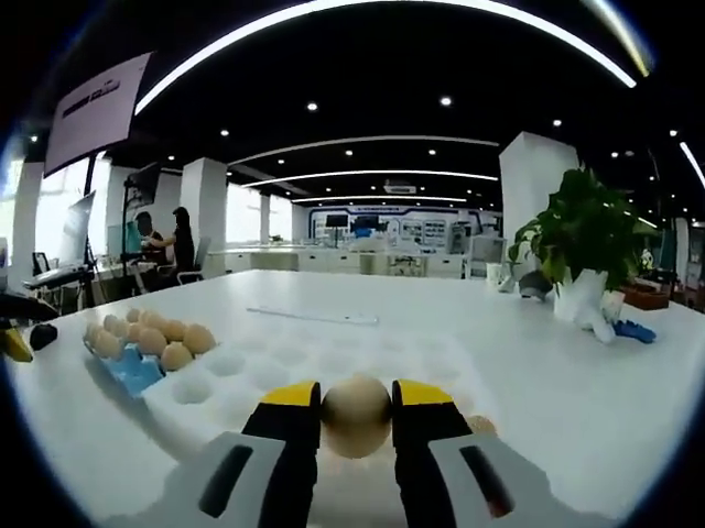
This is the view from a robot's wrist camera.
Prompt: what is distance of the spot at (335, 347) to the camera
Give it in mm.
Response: 268

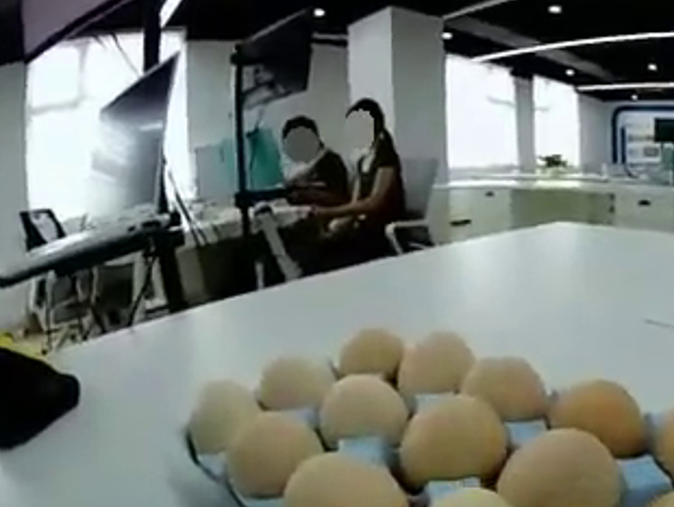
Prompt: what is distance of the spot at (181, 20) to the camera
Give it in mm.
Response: 4233

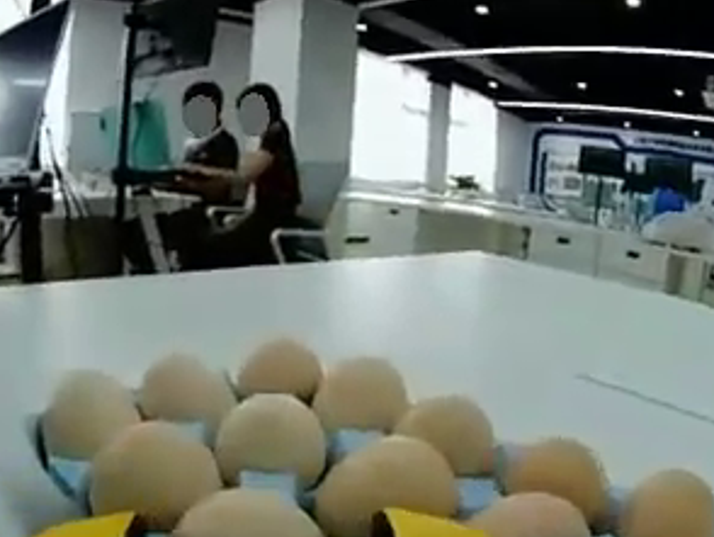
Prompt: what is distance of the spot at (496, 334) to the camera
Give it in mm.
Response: 499

